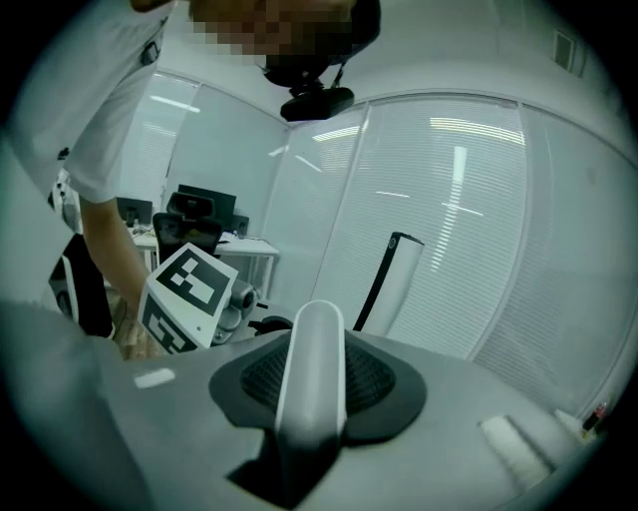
Depth of the spot at (322, 235) from the viewer?
Answer:
1.24 m or so.
Tell which is farther away: the spot at (301, 276) or the spot at (380, 187).
Answer:
The spot at (301, 276), it's more distant.
Which is closest to the camera between the spot at (220, 231) and the spot at (260, 287)?
Answer:
The spot at (220, 231) is closest.
What's the z-distance of the spot at (310, 258) from the camera?
Answer:
Roughly 1.32 m.
